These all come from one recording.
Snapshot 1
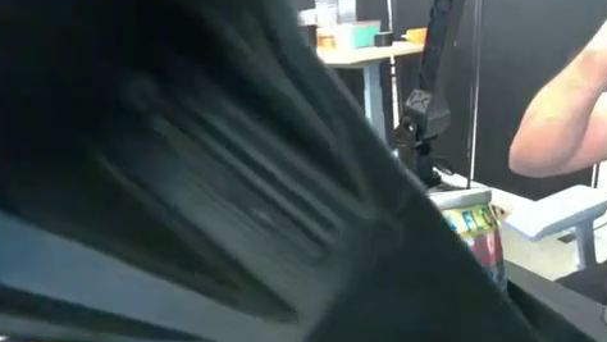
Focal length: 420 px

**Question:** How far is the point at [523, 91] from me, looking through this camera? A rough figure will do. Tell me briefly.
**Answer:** 207 centimeters or so.

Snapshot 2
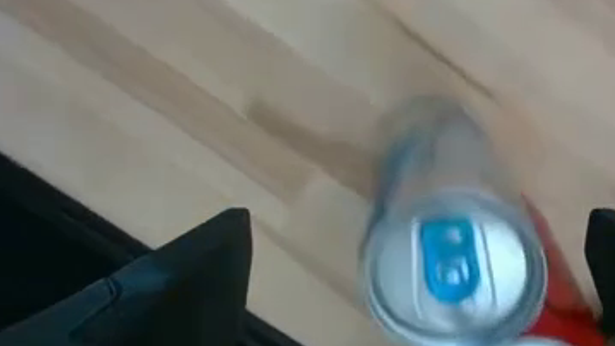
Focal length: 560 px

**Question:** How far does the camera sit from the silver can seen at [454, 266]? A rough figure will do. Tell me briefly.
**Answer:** Approximately 15 centimeters.

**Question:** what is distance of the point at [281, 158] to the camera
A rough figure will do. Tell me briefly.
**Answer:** About 30 centimeters.

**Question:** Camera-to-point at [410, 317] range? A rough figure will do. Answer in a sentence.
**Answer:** It's roughly 16 centimeters from the lens.

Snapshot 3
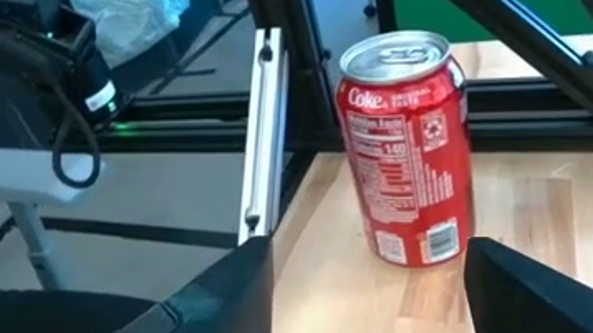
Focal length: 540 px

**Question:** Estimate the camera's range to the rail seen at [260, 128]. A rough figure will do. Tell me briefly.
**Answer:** Estimated at 37 centimeters.

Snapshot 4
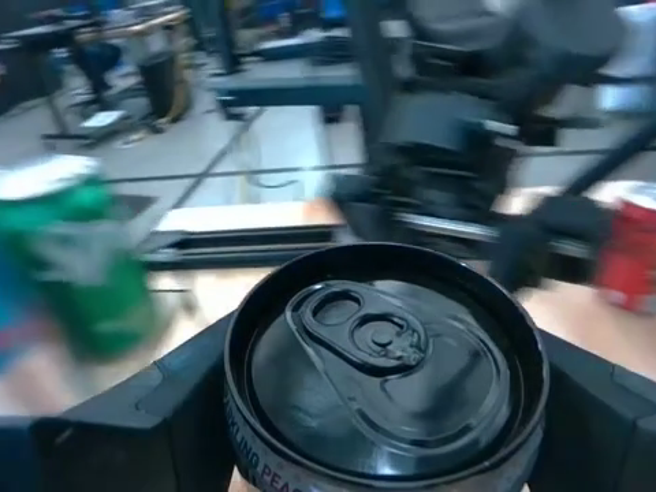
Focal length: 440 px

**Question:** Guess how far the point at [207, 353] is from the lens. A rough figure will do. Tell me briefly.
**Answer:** Approximately 8 centimeters.

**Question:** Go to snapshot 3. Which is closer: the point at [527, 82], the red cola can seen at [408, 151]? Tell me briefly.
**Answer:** The red cola can seen at [408, 151], I think.

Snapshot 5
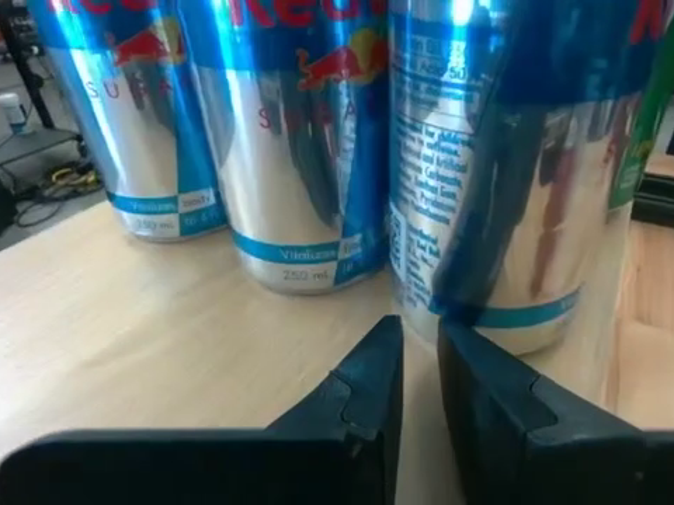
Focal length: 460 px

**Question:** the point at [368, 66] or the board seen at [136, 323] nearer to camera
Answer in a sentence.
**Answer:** The point at [368, 66] is nearer the lens.

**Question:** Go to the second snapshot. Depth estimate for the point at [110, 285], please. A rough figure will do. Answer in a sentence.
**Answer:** It's 8 centimeters away.

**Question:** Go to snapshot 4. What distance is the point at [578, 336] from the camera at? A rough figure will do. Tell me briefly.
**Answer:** About 44 centimeters from the camera.

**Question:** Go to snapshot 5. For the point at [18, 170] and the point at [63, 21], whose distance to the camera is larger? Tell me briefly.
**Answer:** The point at [18, 170], I'd say.

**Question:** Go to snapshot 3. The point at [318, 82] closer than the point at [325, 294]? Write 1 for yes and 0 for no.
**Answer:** 0

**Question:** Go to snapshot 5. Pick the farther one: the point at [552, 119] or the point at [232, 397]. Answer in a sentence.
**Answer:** The point at [232, 397] sits farther back.

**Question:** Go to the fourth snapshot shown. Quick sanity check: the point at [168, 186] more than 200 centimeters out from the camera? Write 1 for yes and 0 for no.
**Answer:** 1

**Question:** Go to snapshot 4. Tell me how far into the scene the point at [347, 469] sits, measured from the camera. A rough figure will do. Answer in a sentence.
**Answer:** The depth is 6 centimeters.

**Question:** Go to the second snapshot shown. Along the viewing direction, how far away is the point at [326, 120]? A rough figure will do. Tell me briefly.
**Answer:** Close to 29 centimeters.

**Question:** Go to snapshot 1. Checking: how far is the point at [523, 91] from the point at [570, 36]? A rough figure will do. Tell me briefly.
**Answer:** Approximately 34 centimeters.

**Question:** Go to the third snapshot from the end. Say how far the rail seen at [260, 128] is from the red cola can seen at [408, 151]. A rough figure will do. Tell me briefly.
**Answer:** Somewhere around 14 centimeters.

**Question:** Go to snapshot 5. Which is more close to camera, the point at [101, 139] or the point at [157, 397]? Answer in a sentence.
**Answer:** That would be the point at [157, 397].

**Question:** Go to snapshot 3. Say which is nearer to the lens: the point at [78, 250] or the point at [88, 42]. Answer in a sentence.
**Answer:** The point at [88, 42] is closest.

